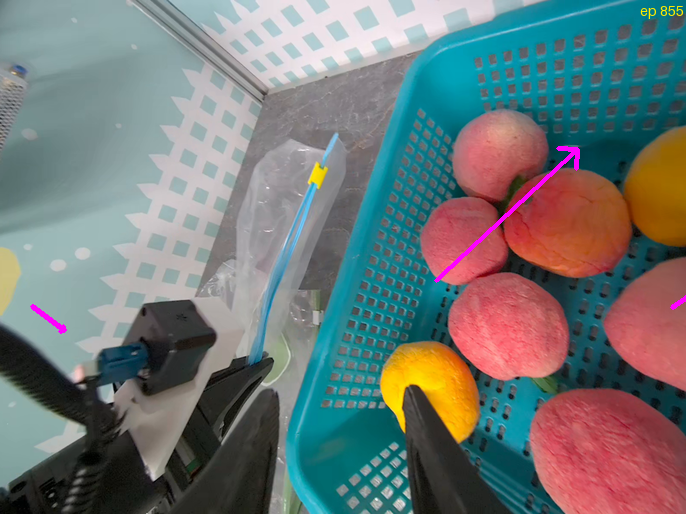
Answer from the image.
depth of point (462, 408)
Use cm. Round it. approximately 21 centimetres
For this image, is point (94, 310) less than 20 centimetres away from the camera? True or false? false
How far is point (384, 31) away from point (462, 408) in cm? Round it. approximately 48 centimetres
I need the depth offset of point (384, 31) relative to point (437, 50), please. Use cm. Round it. approximately 20 centimetres
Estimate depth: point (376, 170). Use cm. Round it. approximately 24 centimetres
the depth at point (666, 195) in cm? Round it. approximately 17 centimetres
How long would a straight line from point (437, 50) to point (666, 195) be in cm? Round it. approximately 18 centimetres
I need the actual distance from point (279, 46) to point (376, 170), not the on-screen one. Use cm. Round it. approximately 45 centimetres
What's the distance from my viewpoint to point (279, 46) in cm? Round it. approximately 54 centimetres
